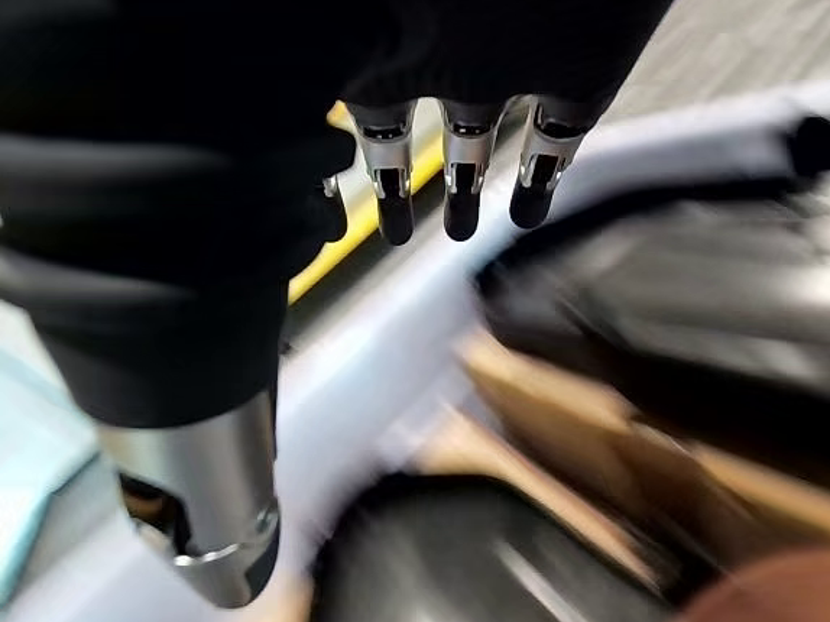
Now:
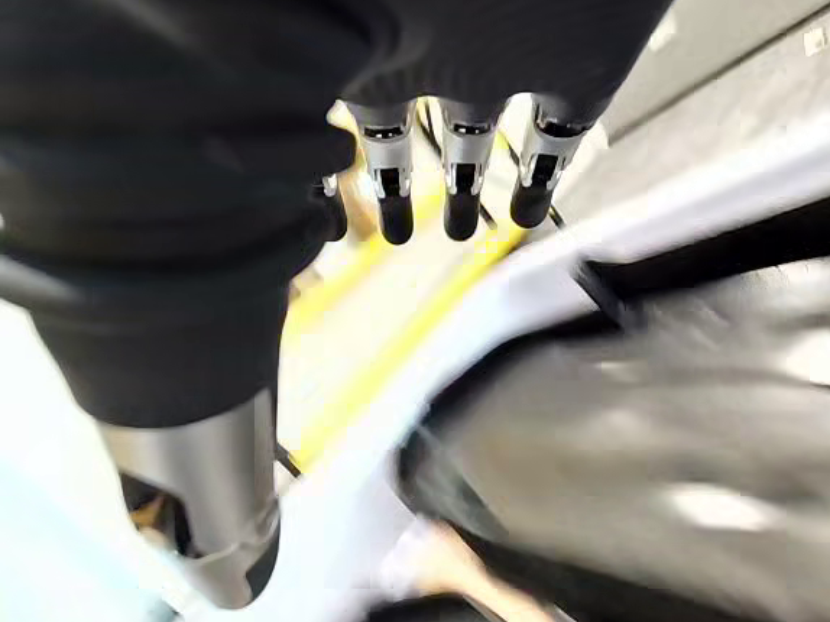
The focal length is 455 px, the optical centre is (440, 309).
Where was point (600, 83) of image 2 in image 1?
on the gripper
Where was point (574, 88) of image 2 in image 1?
on the gripper
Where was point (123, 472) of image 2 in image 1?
on the gripper
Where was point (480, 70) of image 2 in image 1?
on the gripper
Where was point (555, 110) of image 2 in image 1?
on the gripper
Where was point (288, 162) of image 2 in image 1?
on the gripper
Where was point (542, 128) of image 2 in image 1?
on the gripper
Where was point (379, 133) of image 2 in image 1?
on the gripper
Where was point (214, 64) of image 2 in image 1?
on the gripper
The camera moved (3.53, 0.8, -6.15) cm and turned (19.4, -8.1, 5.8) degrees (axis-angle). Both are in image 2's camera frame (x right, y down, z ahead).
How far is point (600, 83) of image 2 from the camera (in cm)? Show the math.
In image 1: it moves with the camera, so can't triangulate
Depth ≈ 8.3 cm
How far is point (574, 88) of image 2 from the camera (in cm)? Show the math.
In image 1: it moves with the camera, so can't triangulate
Depth ≈ 8.4 cm
